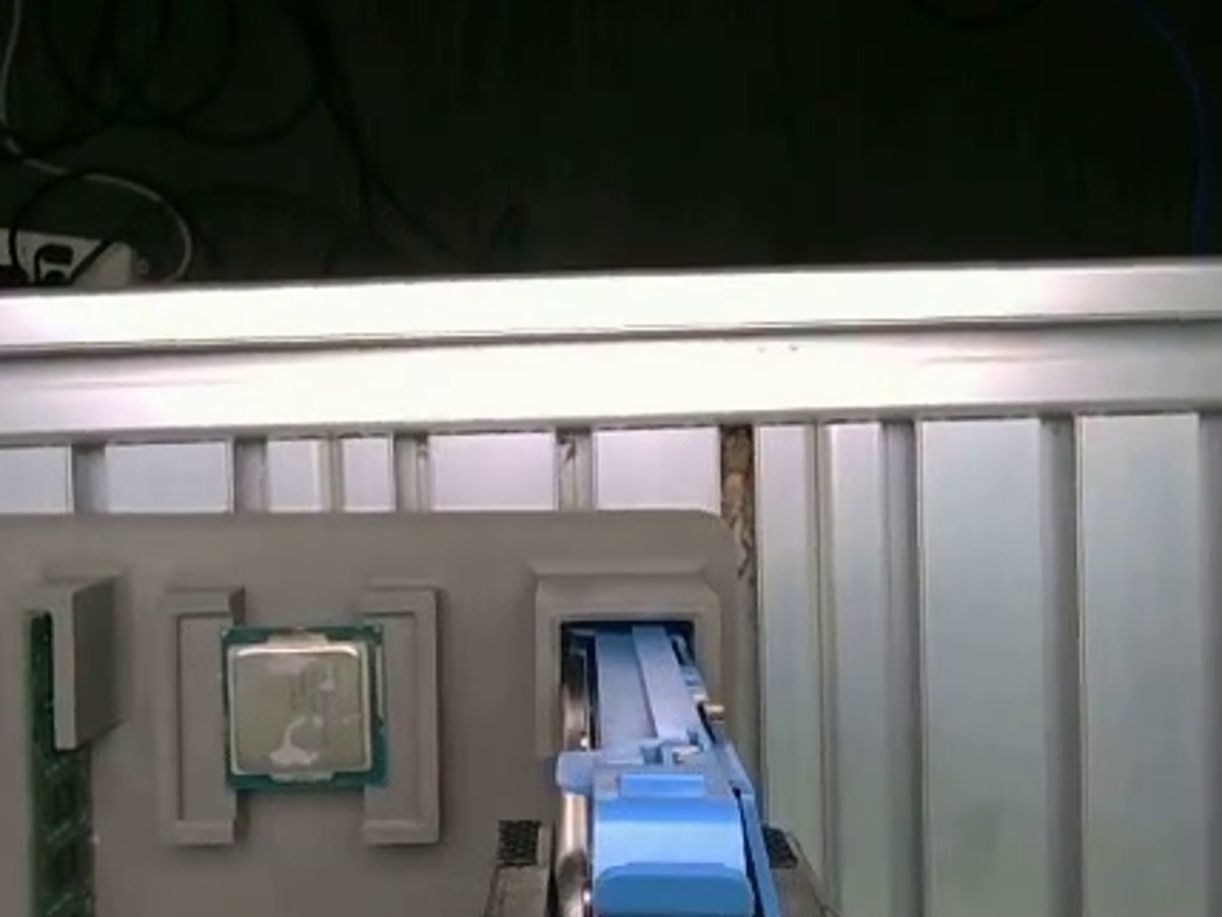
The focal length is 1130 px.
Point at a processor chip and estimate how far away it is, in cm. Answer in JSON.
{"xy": [306, 701], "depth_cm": 25.7}
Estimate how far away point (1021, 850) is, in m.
0.280
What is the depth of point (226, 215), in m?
1.101
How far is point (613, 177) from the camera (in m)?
1.103
